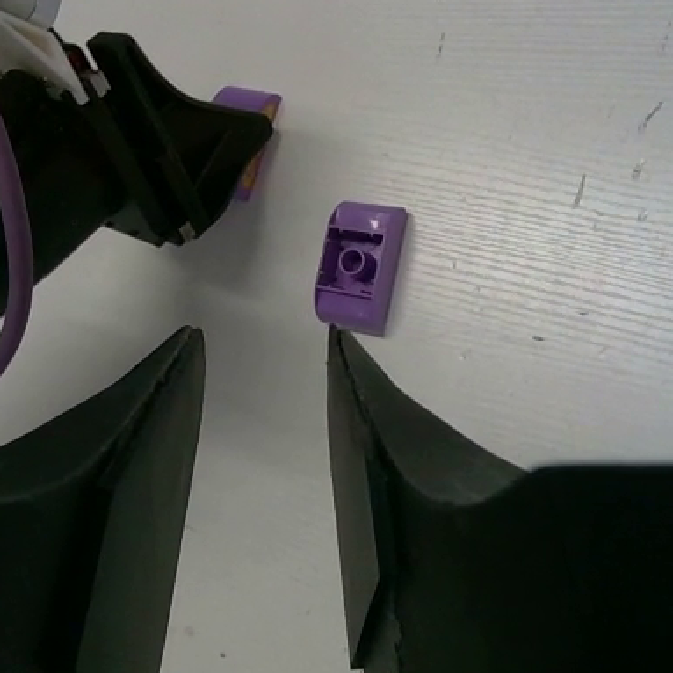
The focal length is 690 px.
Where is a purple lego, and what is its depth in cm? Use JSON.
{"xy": [361, 252], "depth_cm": 32.7}
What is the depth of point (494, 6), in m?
0.340
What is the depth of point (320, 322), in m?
0.356
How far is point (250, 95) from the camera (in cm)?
38.1
